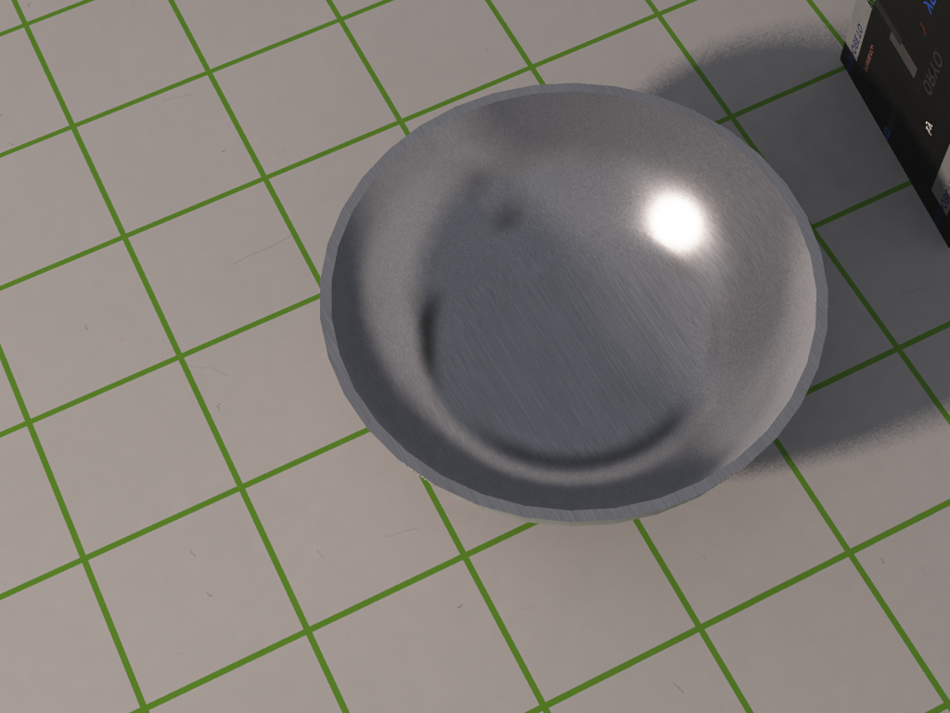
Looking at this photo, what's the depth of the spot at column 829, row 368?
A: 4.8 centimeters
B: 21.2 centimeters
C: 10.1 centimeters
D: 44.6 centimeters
D: 44.6 centimeters
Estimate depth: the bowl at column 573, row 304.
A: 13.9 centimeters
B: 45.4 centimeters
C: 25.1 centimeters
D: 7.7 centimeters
B: 45.4 centimeters
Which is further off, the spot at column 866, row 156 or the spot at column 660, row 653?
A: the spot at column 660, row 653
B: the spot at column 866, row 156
B: the spot at column 866, row 156
